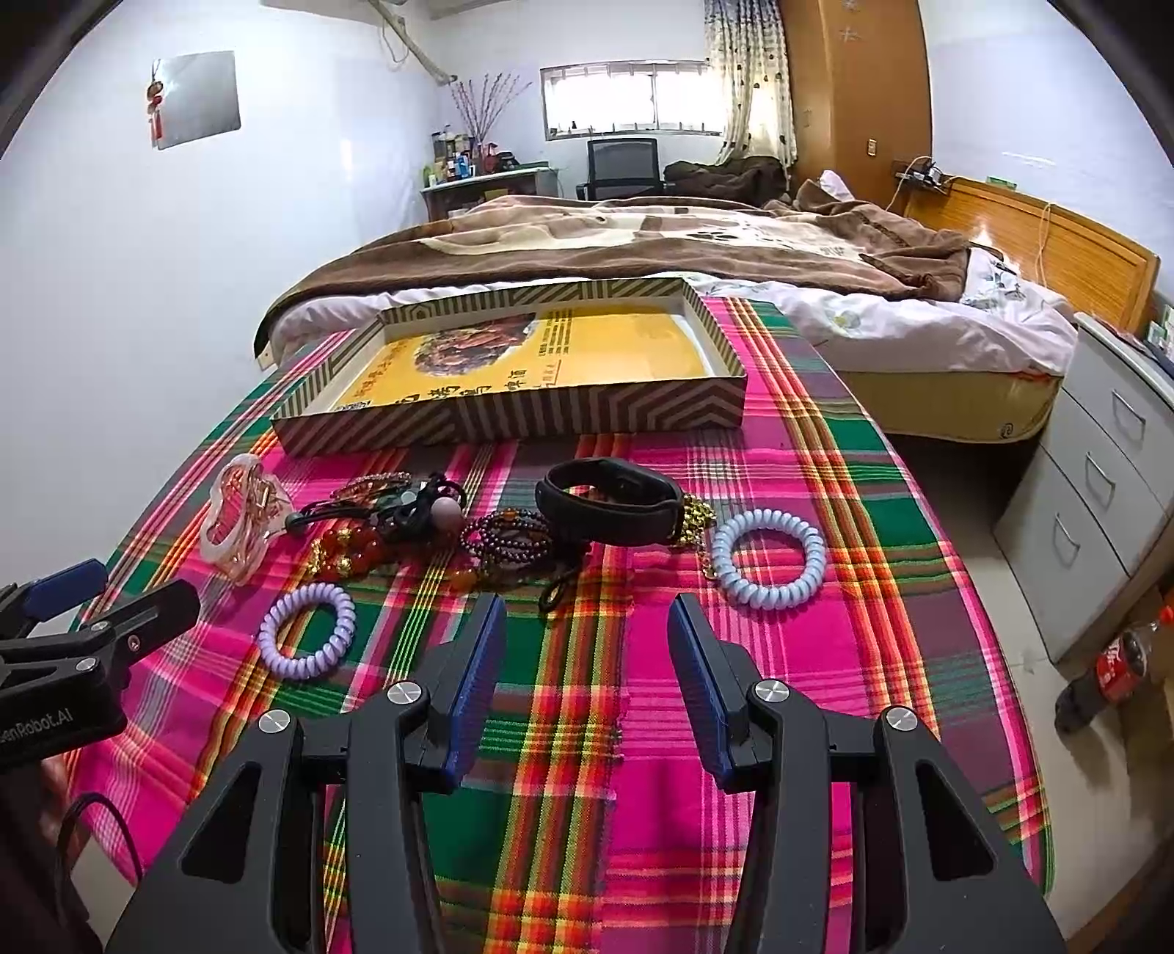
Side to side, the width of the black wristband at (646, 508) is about 62mm.
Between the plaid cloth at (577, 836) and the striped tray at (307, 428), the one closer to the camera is the plaid cloth.
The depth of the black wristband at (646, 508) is 180mm.
